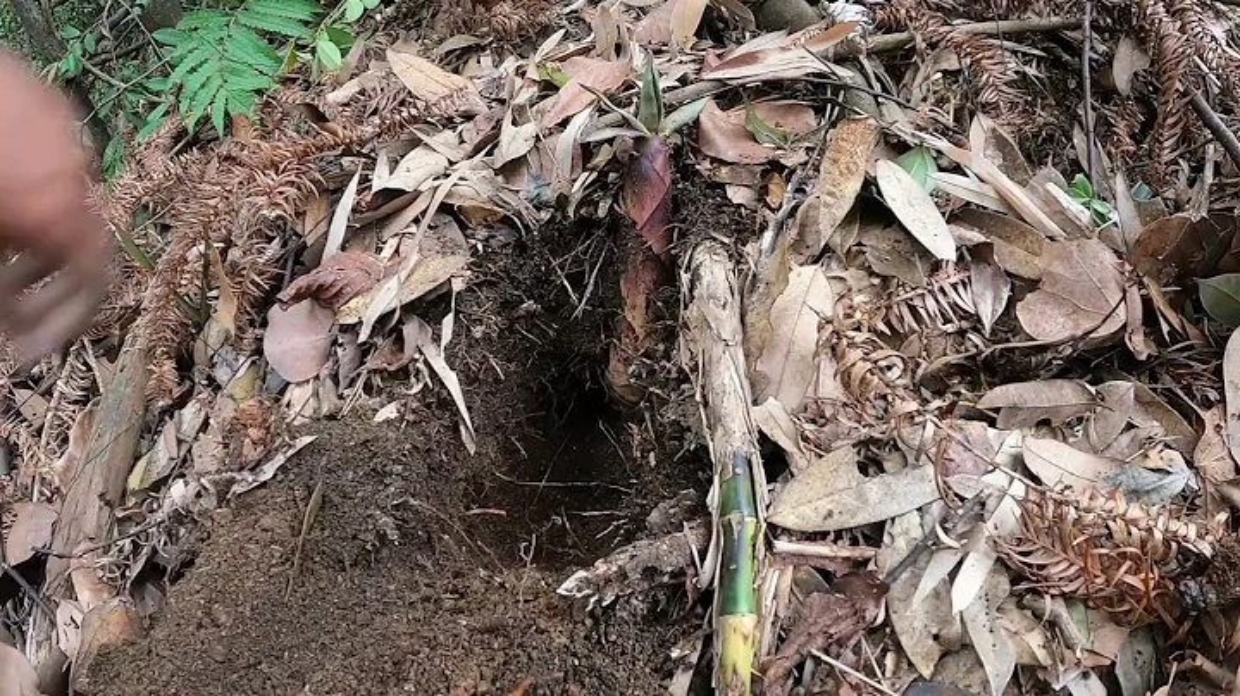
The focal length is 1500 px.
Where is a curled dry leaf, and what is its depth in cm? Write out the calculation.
Location: (794, 336)
Edges: (777, 400), (813, 266)
Apparent size = √((813 - 777)² + (400 - 266)²) = 139 px
True size ≈ 9.1 cm
Depth = focal length · true size / apparent size = 1500 · 9.1 / 139 = 98.2 cm
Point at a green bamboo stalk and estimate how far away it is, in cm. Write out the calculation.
Location: (736, 577)
Edges: (734, 693), (737, 452)
Apparent size = √((737 - 734)² + (693 - 452)²) = 241 px
True size ≈ 13.9 cm
Depth = focal length · true size / apparent size = 1500 · 13.9 / 241 = 86.5 cm
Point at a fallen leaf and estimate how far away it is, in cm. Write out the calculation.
Location: (851, 500)
Edges: (768, 512), (936, 488)
Apparent size = √((936 - 768)² + (512 - 488)²) = 170 px
True size ≈ 10.2 cm
Depth = focal length · true size / apparent size = 1500 · 10.2 / 170 = 90.0 cm
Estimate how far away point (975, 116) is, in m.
1.116
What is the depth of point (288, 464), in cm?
99.2
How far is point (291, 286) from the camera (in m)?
1.067
